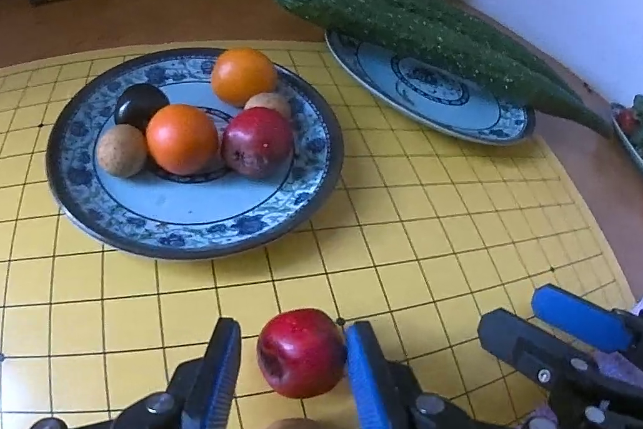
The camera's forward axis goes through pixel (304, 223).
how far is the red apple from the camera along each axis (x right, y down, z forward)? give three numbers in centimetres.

(0.2, 3.6, 10.5)

